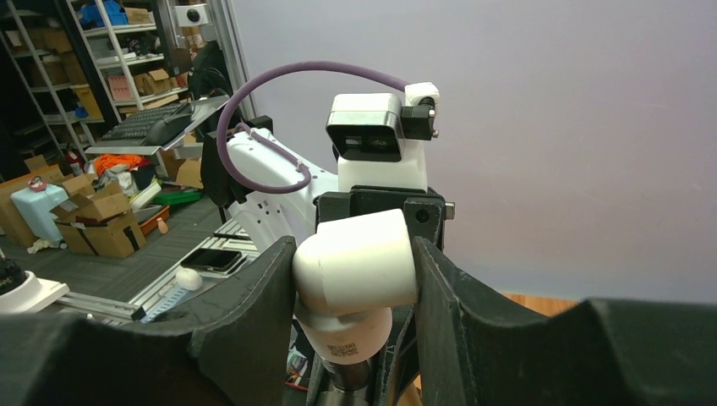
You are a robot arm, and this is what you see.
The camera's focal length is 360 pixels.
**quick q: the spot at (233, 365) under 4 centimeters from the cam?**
No.

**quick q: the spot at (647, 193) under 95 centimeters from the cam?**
Yes.

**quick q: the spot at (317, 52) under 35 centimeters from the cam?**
No.

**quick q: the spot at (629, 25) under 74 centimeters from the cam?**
Yes.

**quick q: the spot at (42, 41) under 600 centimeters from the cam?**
Yes.

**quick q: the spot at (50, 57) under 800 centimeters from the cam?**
Yes.

